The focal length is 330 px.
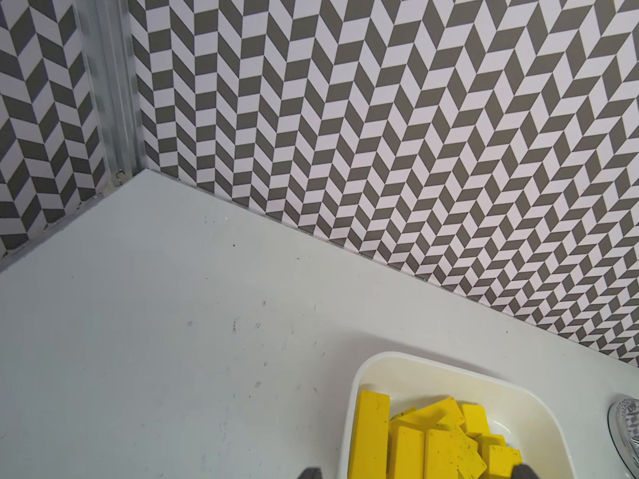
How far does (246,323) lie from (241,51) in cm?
28.9

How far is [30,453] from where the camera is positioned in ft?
0.92

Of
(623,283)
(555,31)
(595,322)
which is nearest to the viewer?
(555,31)

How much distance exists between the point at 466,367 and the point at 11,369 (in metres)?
0.46

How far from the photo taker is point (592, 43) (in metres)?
0.32

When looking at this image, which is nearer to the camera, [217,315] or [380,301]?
[217,315]

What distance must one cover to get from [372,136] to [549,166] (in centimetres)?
23.3

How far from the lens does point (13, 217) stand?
430 millimetres

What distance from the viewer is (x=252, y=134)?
486 mm

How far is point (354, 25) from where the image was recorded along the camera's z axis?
386mm

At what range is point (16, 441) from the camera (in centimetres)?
28.5

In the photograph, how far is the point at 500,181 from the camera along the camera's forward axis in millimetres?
420

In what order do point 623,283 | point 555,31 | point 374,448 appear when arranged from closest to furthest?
point 374,448, point 555,31, point 623,283

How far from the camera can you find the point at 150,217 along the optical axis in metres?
0.47

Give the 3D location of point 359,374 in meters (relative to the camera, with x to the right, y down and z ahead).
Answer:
(0.039, 0.123, 0.312)

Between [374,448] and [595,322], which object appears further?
[595,322]

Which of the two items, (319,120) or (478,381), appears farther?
(319,120)

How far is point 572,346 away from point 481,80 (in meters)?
0.47

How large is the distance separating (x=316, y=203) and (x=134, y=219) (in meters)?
0.22

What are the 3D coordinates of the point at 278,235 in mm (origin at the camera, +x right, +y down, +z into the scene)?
(-50, -2, 498)

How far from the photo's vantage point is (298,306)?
0.43 meters

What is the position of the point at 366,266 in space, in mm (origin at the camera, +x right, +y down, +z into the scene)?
(75, 40, 504)

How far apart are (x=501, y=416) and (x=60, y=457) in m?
0.42
